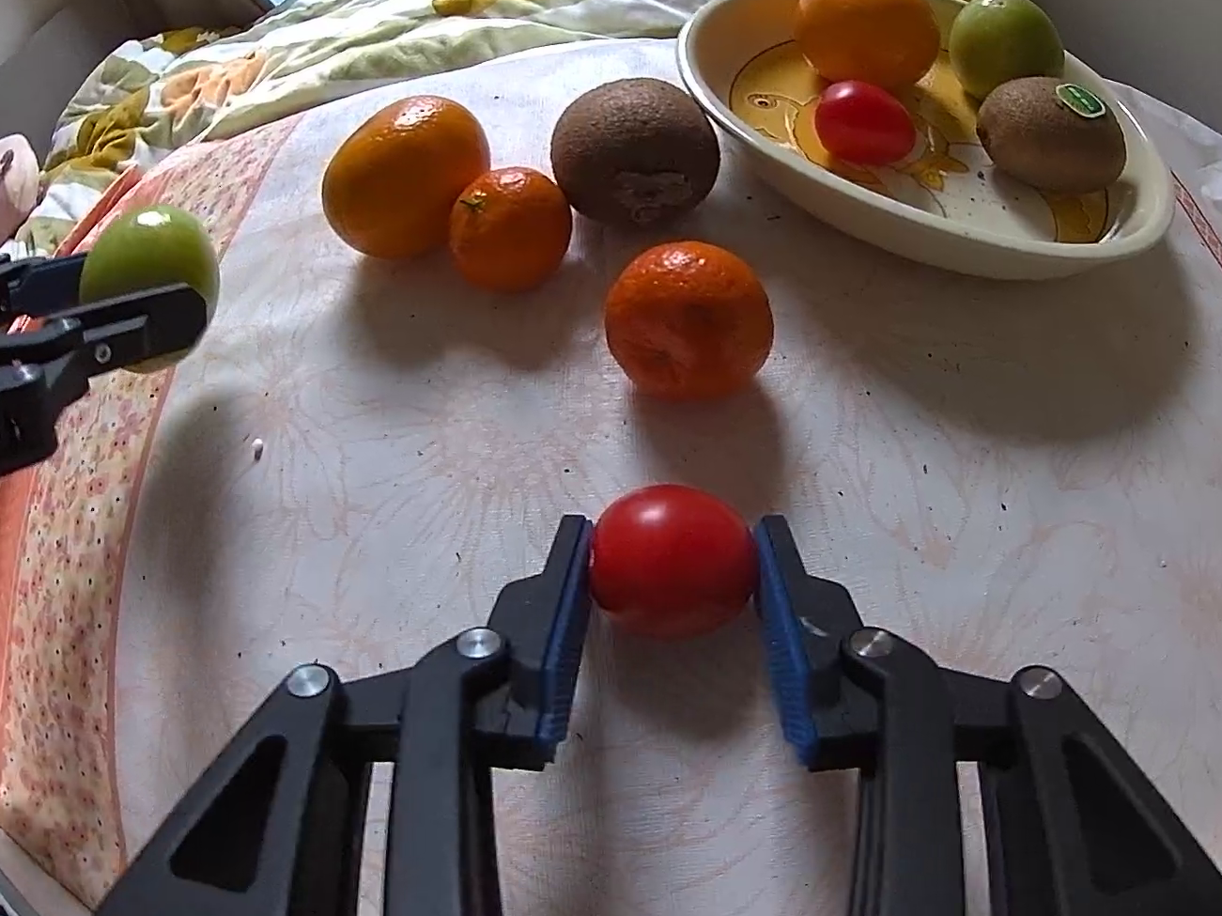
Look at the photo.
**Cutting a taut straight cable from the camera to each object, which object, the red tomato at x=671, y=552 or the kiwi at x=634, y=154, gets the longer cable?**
The kiwi.

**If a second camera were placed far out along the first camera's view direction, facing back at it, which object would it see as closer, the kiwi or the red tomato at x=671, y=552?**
The kiwi.

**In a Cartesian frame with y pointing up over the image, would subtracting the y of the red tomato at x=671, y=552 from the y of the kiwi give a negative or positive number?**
Positive.

